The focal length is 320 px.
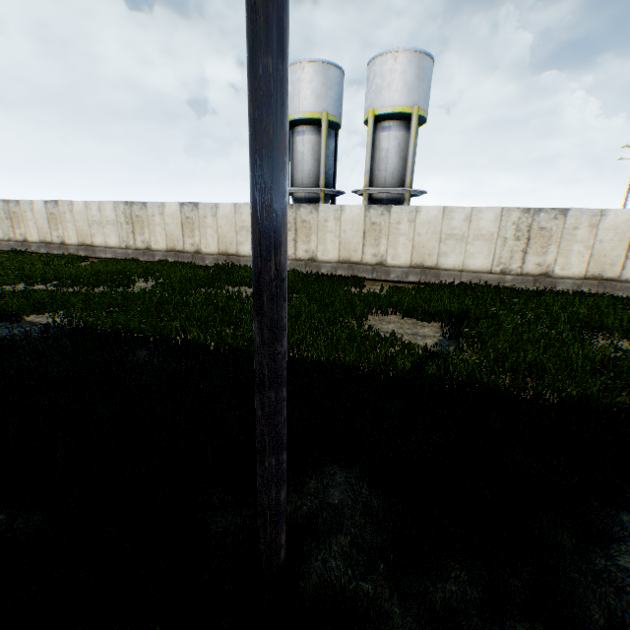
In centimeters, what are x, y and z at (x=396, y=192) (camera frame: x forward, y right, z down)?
(2028, 523, -789)

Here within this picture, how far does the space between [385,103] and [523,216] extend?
11205mm

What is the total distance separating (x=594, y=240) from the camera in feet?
43.9

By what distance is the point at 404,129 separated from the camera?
1983 centimetres

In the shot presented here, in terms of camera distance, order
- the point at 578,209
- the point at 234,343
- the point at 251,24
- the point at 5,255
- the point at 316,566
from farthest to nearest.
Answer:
the point at 5,255
the point at 578,209
the point at 234,343
the point at 316,566
the point at 251,24

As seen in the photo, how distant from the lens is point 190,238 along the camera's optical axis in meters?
19.1

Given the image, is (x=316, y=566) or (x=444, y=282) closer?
(x=316, y=566)

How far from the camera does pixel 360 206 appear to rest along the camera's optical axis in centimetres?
1576

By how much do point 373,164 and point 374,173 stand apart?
0.58 m

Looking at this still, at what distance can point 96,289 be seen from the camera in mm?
12734

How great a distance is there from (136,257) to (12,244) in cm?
1163

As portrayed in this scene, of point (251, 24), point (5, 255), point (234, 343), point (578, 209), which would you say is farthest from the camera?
point (5, 255)

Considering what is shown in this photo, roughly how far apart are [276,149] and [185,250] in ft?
64.4

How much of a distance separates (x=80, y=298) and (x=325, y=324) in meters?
7.73

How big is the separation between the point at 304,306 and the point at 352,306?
60.0 inches

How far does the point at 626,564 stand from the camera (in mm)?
2846

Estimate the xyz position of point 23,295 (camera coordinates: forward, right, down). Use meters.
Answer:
(9.74, -9.03, -0.59)

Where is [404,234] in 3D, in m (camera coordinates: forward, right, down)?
(15.52, 4.39, -3.95)

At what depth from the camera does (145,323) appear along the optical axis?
828 centimetres

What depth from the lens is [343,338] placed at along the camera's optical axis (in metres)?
7.07

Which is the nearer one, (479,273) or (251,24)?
(251,24)

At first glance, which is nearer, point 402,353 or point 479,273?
point 402,353

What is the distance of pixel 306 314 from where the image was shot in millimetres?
9258
